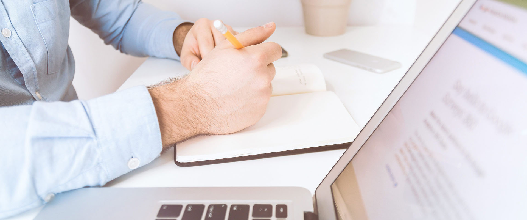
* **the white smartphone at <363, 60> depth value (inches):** 22.0
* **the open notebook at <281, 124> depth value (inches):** 14.5
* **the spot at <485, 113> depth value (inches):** 6.6
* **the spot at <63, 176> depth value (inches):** 11.6
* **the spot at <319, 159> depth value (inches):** 12.9
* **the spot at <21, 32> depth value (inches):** 18.0
